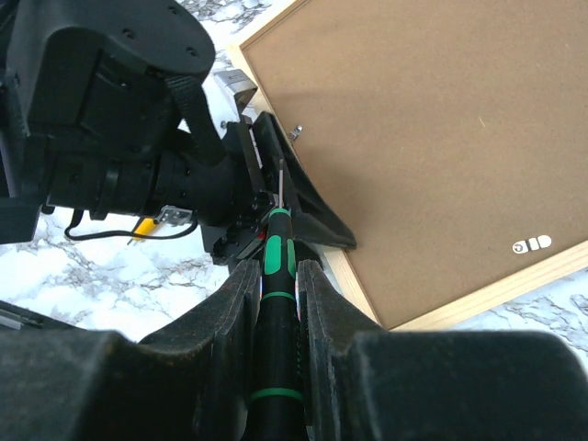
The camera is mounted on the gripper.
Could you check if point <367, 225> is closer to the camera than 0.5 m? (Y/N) Y.
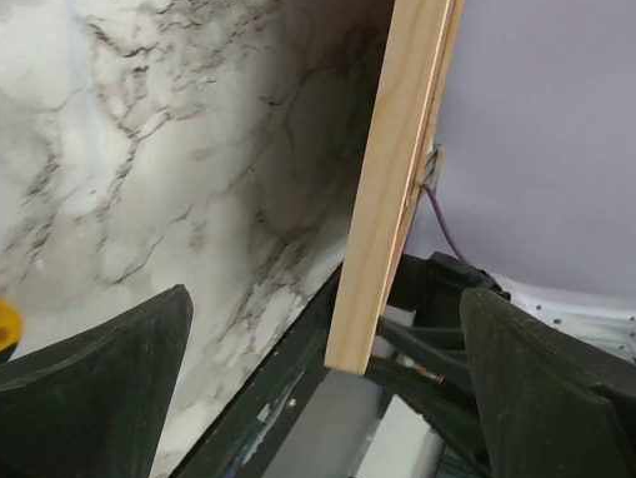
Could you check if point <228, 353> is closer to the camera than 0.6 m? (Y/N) Y.
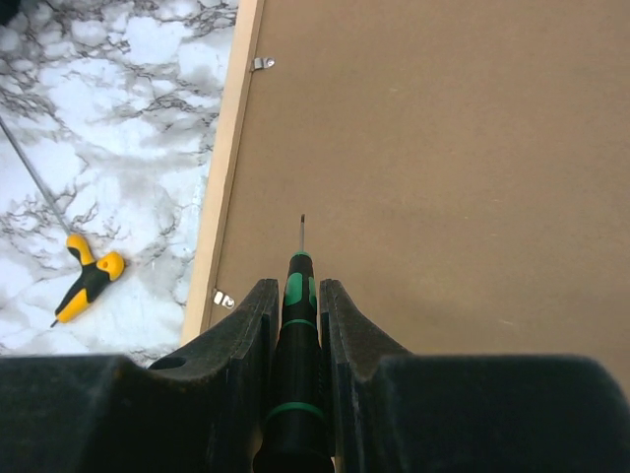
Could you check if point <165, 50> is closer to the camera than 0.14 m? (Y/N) N.
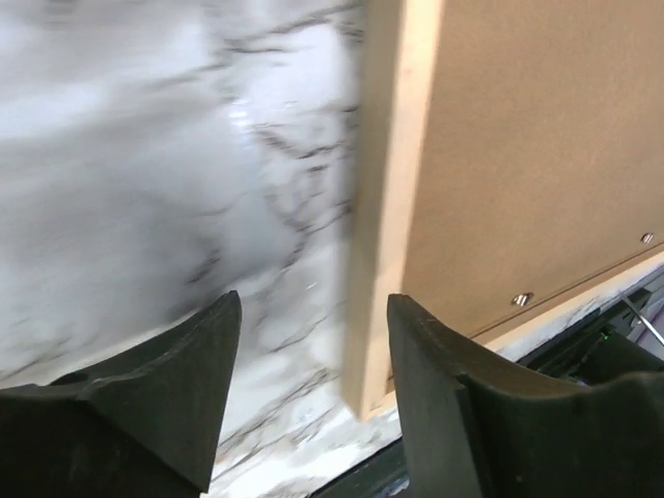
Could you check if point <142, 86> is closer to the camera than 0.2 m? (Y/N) Y.
